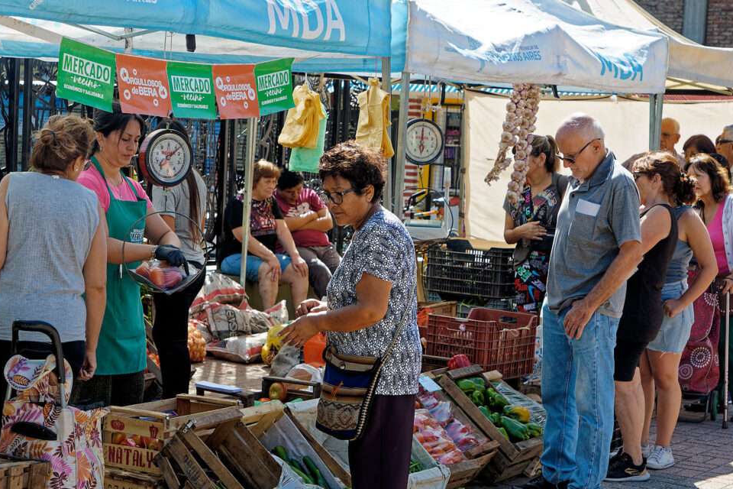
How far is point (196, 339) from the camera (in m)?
7.707
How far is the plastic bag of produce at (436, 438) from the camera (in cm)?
536.3
